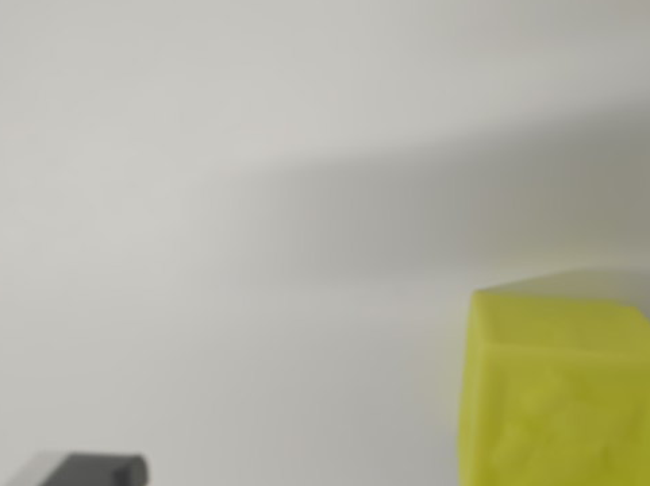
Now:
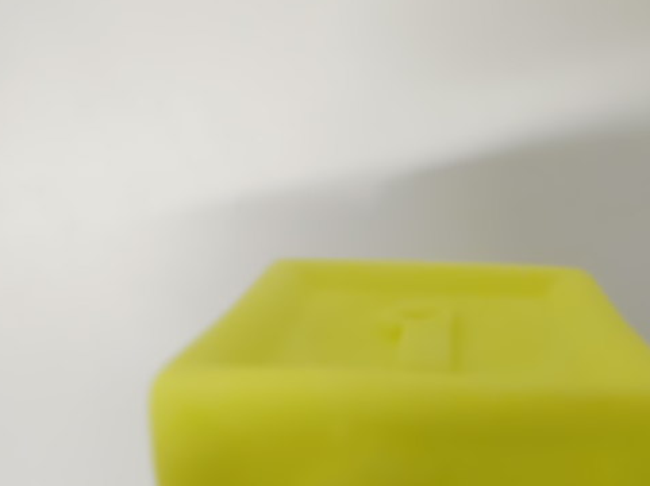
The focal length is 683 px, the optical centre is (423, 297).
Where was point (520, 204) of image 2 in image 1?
[631, 303]
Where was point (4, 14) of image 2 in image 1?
[234, 136]
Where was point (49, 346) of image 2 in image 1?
[233, 395]
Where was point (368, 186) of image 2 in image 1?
[509, 283]
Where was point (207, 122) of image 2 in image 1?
[386, 227]
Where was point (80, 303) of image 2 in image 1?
[264, 362]
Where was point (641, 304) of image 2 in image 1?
out of view
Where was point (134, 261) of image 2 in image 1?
[312, 331]
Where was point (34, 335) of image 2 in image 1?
[222, 386]
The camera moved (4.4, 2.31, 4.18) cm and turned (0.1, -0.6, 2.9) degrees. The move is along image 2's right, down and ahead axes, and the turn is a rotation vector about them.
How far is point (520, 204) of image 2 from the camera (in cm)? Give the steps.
In image 1: (631, 303)
Lens distortion: small
Corrected for the turn = (631, 303) rotated by (-0.1, 0.6, -2.9) degrees = (639, 293)
Shift in x = 639 - 520 = 119 px
Pixels from centre = 639 - 423 = 216 px
Depth = (focal length * move right - pixels from centre * move ahead) / shift = (683 * 4.4 - 216 * 4.18) / 119 = (3005.2 - 902.88) / 119 = 2102.32 / 119 = 17.7 cm
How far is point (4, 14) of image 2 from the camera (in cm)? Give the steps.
In image 1: (234, 136)
Lens distortion: small
Corrected for the turn = (234, 136) rotated by (-0.1, 0.6, -2.9) degrees = (234, 147)
Shift in x = 234 - 4 = 230 px
Pixels from centre = 234 - 423 = -189 px
Depth = (focal length * move right - pixels from centre * move ahead) / shift = (683 * 4.4 - (-189) * 4.18) / 230 = (3005.2 - (-790.02)) / 230 = 3795.22 / 230 = 16.5 cm
